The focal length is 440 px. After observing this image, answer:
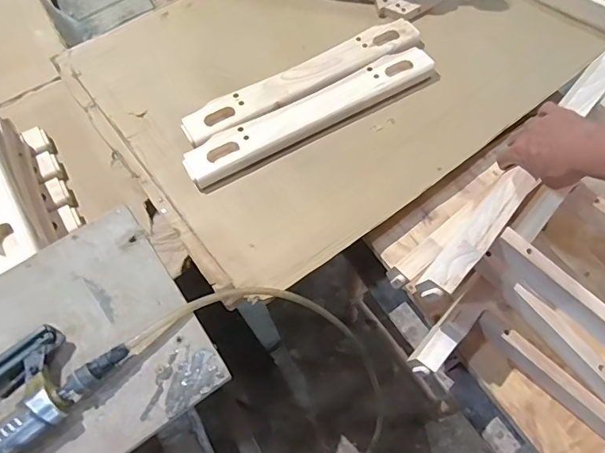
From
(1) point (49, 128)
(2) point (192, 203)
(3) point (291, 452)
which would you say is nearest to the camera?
(2) point (192, 203)

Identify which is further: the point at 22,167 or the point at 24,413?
the point at 22,167

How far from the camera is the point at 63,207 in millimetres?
856

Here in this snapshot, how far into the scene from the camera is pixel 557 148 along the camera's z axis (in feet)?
1.676

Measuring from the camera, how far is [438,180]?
0.739m

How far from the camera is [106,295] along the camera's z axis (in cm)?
55.1

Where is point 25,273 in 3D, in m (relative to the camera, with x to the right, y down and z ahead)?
(-0.342, 0.059, 0.569)

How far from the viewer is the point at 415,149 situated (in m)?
0.778

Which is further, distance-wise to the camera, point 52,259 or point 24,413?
point 52,259

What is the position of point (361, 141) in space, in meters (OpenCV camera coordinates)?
(0.107, -0.152, 0.790)

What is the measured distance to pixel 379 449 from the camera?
1.306 meters

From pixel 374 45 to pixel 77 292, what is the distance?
67.8 centimetres

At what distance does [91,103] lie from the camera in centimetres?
87.0

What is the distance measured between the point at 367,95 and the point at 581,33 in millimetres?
465

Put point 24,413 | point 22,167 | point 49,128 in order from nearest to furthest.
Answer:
1. point 24,413
2. point 22,167
3. point 49,128

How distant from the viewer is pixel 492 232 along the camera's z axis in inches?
20.96

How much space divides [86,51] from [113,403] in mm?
751

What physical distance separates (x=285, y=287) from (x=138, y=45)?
0.635 metres

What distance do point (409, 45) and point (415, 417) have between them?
40.79 inches

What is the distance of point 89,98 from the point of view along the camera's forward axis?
87.7cm

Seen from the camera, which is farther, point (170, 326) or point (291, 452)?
point (291, 452)

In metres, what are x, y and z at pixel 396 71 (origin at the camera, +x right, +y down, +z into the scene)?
(0.179, -0.294, 0.835)

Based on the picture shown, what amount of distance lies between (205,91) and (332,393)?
0.962 m
